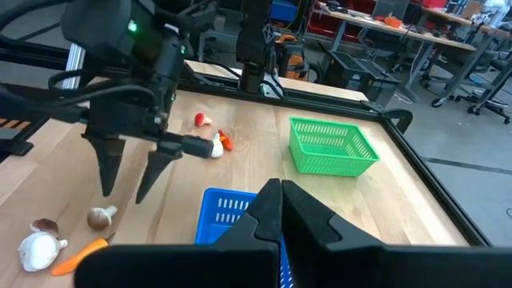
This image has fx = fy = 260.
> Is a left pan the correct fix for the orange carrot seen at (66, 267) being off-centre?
yes
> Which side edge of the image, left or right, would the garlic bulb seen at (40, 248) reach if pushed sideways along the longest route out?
right
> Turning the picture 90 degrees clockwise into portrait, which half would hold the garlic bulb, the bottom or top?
top
